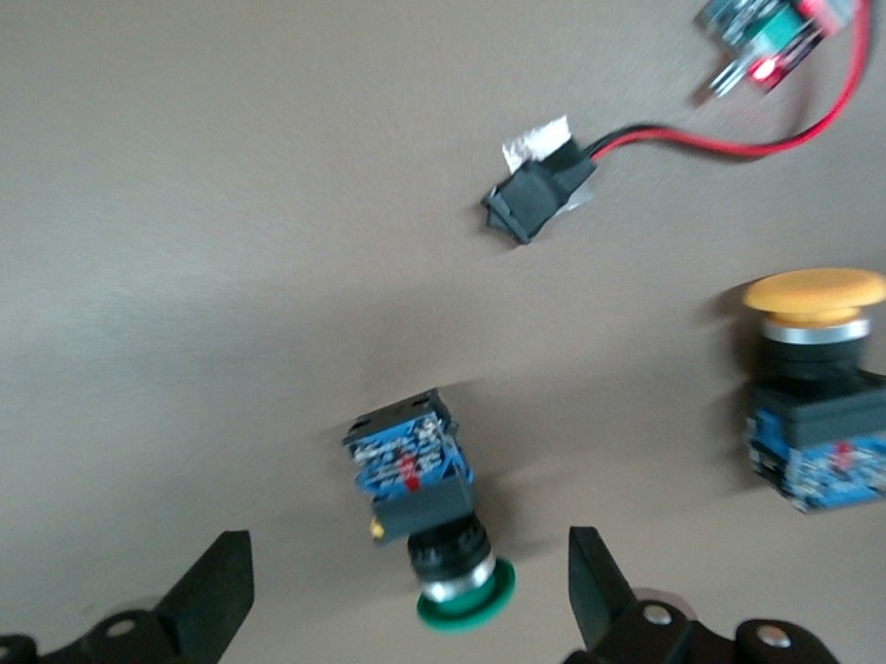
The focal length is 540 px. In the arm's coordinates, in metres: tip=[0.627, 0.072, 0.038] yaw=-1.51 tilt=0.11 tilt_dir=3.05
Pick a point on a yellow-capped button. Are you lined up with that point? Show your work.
Yellow-capped button: pixel (828, 296)
Where the gripper would land: (418, 508)
Offset right in the picture ~ 0.134 m
Offset up in the picture ~ 0.070 m
Picture right, in the arm's axes = (cos(yaw), sin(yaw)) = (cos(-1.51), sin(-1.51)) = (0.061, -0.998)
Picture up, in the arm's axes = (-sin(yaw), cos(yaw)) = (0.998, 0.061)
Move = offset right * picture right + offset up * picture up = 0.134 * (0.061, -0.998) + 0.070 * (0.998, 0.061) = (0.078, -0.129) m
Target = tip + move = (0.627, 0.072) + (0.078, -0.129) = (0.705, -0.057) m
Distance to move = sqrt(0.078**2 + (-0.129)**2) = 0.151 m
Lined up (within 0.02 m)? 0.151 >= 0.02, so no
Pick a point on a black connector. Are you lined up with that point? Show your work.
Black connector: pixel (530, 197)
Where the gripper would land: (418, 508)
Offset right in the picture ~ 0.039 m
Offset up in the picture ~ 0.103 m
Picture right, in the arm's axes = (cos(yaw), sin(yaw)) = (cos(-1.51), sin(-1.51)) = (0.061, -0.998)
Picture up, in the arm's axes = (-sin(yaw), cos(yaw)) = (0.998, 0.061)
Move = offset right * picture right + offset up * picture up = 0.039 * (0.061, -0.998) + 0.103 * (0.998, 0.061) = (0.105, -0.033) m
Target = tip + move = (0.627, 0.072) + (0.105, -0.033) = (0.732, 0.039) m
Distance to move = sqrt(0.105**2 + (-0.033)**2) = 0.110 m
Lined up (within 0.02 m)? 0.110 >= 0.02, so no
